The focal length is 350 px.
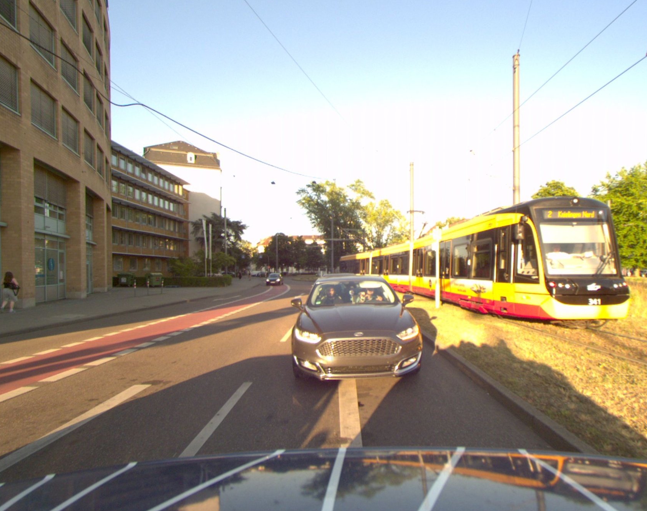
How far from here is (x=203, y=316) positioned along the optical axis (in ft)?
48.1

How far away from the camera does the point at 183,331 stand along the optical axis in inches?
417

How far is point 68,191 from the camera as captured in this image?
21094 mm

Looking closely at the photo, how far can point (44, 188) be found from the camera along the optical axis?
739 inches

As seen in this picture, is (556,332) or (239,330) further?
(239,330)

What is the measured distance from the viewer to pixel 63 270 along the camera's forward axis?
20.8 m

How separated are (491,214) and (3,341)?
14818 millimetres

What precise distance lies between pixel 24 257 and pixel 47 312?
2.80 meters

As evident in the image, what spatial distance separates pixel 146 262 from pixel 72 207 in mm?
31734

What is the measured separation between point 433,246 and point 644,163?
51198 mm

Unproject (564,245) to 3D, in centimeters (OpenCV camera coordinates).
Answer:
(630, -25, 875)

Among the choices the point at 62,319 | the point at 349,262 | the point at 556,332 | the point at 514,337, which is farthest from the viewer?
the point at 349,262

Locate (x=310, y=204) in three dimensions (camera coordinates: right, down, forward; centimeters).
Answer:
(-214, -979, 6953)

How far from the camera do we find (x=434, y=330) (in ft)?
28.7

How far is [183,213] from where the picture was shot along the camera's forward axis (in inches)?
2367

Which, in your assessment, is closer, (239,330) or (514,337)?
(514,337)

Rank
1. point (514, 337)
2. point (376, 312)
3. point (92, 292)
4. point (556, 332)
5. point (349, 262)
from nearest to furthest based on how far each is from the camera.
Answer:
point (376, 312) → point (514, 337) → point (556, 332) → point (92, 292) → point (349, 262)

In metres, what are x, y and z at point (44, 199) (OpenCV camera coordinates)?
(-13.95, -2.76, 18.68)

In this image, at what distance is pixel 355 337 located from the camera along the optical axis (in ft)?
14.2

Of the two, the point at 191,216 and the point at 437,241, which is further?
the point at 191,216

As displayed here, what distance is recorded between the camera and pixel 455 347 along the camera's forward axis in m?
6.76

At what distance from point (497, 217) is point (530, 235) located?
1371 mm

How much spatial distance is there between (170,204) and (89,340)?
1959 inches
